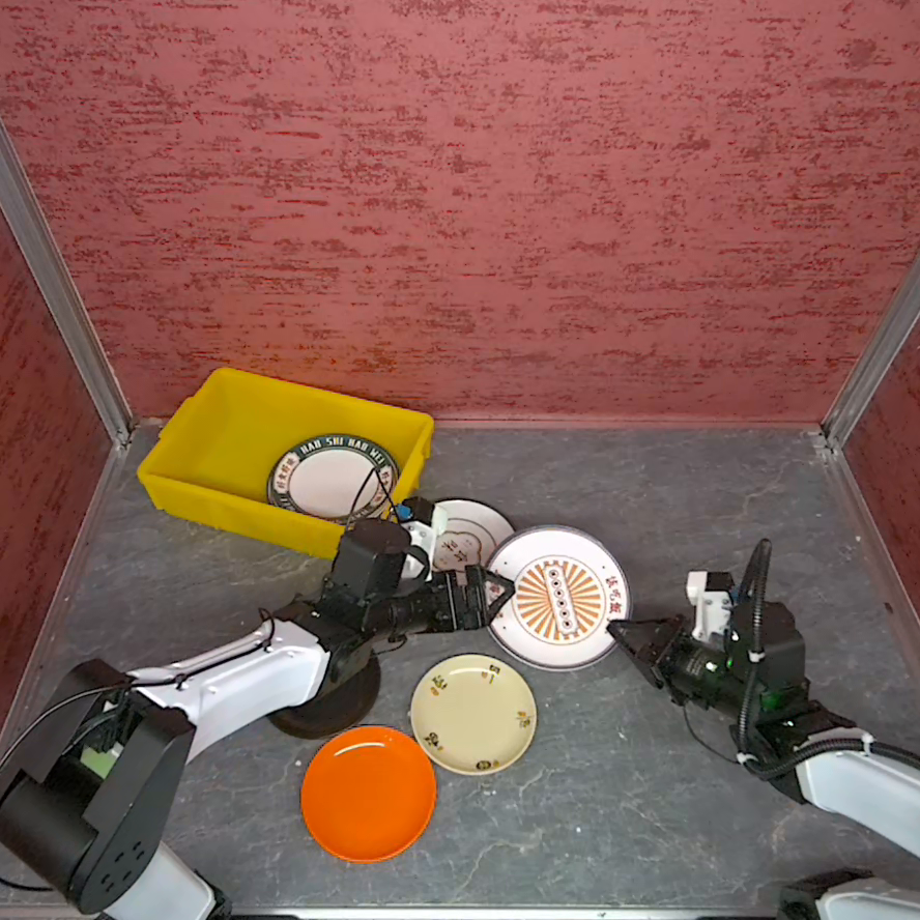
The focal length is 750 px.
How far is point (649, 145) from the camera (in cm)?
91.4
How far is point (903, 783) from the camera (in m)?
0.540
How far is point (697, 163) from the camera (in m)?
0.936
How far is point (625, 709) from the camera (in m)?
0.932
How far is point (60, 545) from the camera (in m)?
1.117
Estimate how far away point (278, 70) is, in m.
0.853
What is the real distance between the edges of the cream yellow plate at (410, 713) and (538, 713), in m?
0.155
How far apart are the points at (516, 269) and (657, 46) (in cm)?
31.7
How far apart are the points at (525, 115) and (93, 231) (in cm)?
59.2
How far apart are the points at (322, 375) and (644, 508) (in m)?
0.549
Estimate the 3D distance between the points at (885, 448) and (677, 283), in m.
0.429
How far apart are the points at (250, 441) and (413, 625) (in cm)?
54.4
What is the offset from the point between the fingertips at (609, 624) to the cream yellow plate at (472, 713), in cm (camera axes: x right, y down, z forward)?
-15.9, 11.5, 3.6
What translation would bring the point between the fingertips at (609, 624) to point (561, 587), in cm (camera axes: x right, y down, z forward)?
-5.3, -4.0, 2.5
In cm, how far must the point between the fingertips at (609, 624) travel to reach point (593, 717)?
13.3
